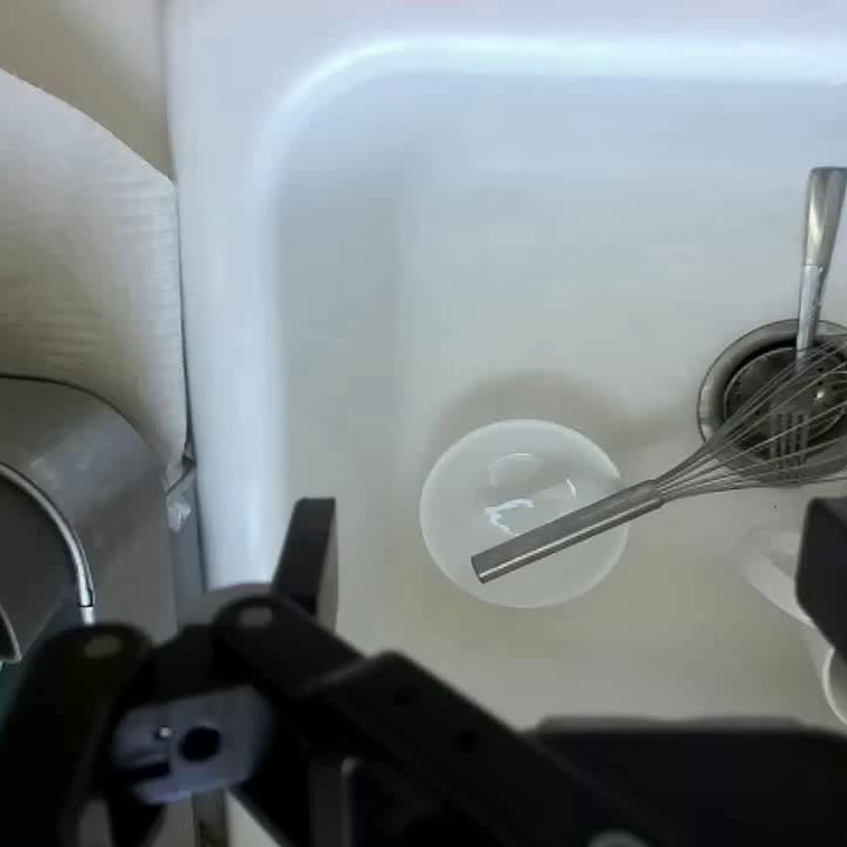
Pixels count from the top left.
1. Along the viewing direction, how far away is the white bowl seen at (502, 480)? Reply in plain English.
The camera is separated from the white bowl seen at (502, 480) by 58 centimetres.
